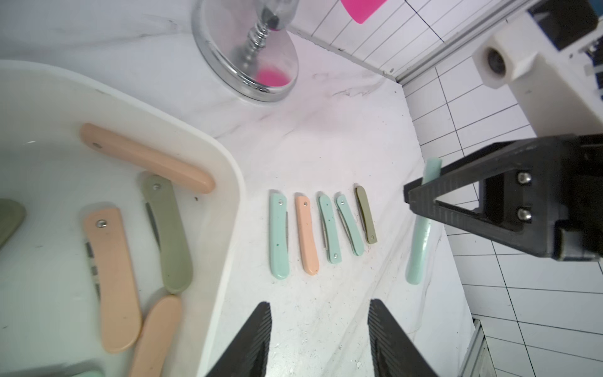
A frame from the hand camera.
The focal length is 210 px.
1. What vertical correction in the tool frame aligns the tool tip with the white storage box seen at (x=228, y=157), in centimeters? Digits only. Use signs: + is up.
3
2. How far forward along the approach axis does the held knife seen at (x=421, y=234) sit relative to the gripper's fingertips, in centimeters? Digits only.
7
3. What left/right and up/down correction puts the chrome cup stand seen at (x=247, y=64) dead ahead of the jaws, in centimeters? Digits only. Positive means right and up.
(-8, 10)
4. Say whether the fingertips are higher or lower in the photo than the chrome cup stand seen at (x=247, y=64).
lower
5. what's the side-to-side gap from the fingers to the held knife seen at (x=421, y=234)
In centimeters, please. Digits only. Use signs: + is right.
8
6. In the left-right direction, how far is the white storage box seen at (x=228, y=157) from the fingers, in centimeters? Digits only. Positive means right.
-7
